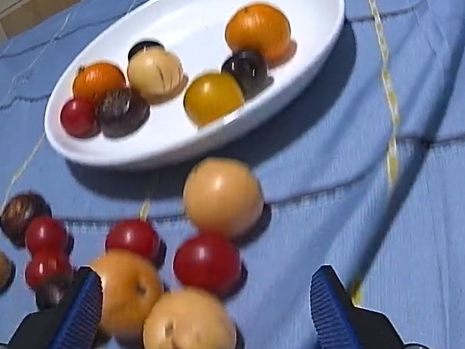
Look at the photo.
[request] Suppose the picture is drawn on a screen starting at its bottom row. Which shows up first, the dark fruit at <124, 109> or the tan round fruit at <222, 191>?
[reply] the tan round fruit
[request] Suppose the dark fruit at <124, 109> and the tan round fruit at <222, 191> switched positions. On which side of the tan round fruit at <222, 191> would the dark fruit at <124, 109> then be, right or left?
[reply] right
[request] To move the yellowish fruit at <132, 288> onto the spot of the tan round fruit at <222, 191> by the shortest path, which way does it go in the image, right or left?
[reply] right
